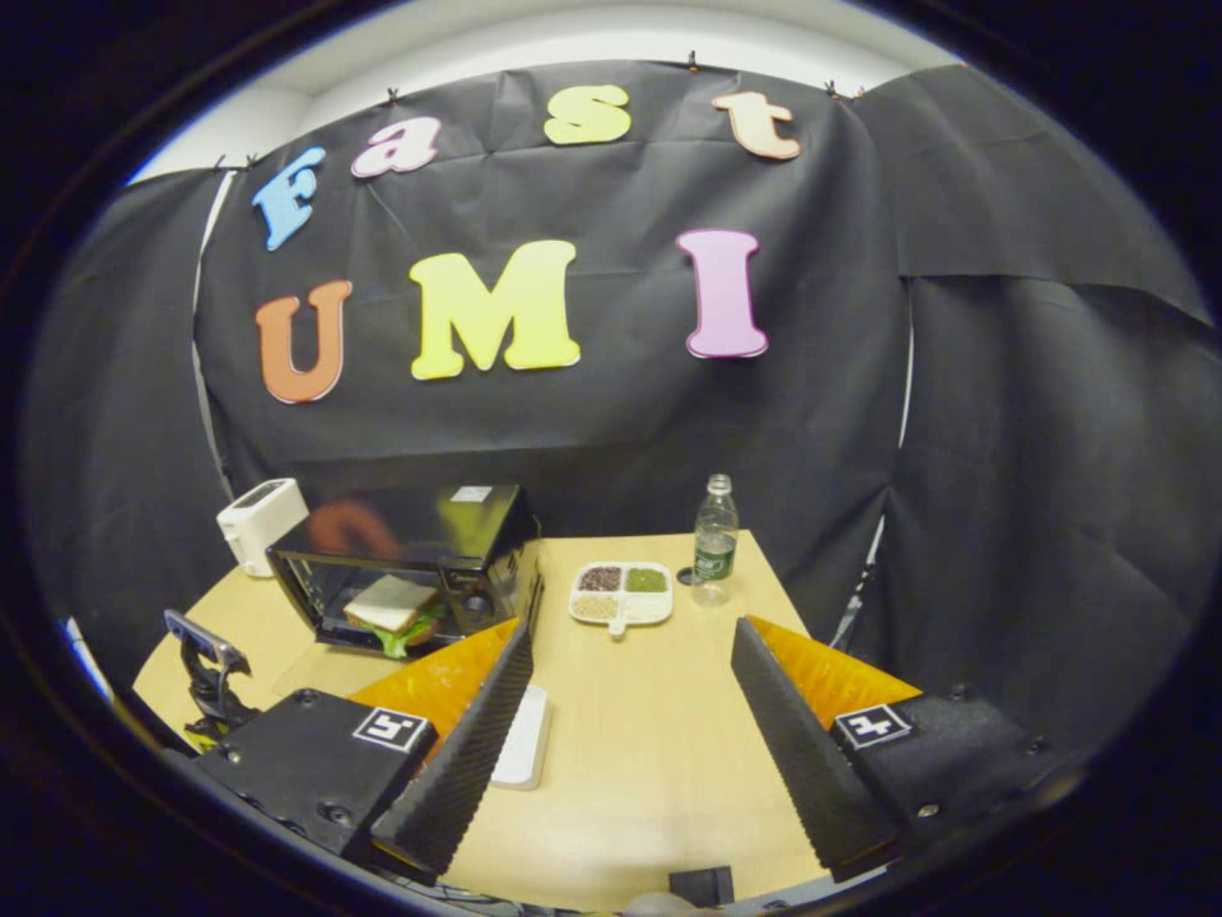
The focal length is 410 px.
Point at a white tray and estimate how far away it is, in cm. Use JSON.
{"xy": [642, 606], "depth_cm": 57.3}
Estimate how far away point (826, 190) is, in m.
0.613
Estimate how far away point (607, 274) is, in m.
0.695
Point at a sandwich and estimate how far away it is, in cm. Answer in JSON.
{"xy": [393, 609], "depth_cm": 45.9}
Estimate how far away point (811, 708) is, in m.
0.077
